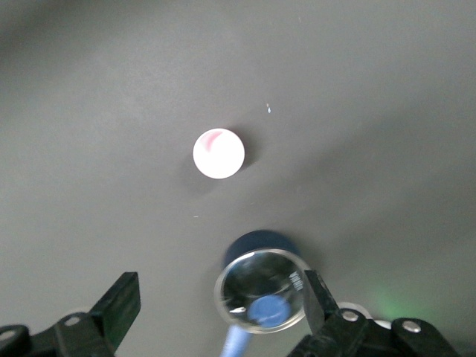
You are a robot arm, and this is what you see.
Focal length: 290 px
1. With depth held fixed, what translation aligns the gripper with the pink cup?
Left by 2.4 centimetres, then up by 8.0 centimetres.
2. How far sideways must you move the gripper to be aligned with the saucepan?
Right by 4.9 centimetres.
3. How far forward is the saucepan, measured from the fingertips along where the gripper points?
About 35.0 centimetres.
